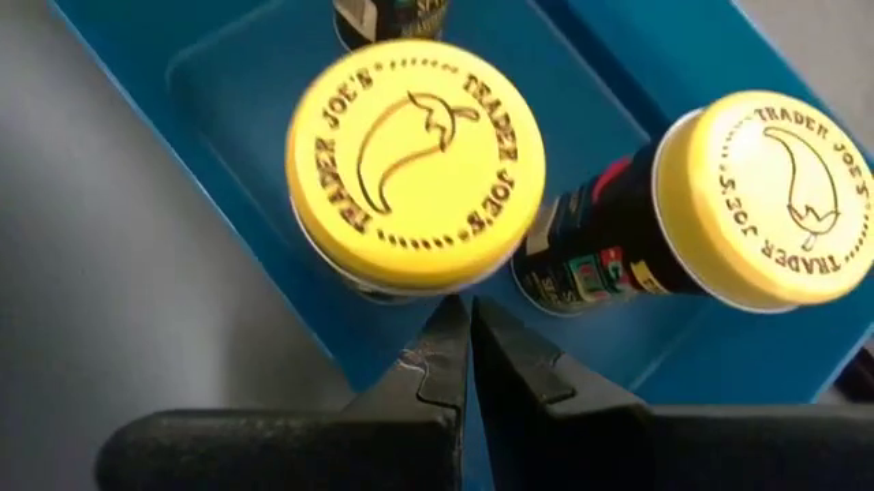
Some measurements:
> For an arm entering from the right edge of the camera's view, which of the jar near <724, 217> or the yellow lid near <417, 168> is first in line?
the jar
> From the camera's view, which side of the jar near <724, 217> should you push, left or right, to slide it toward the yellow lid near <417, 168>?
right
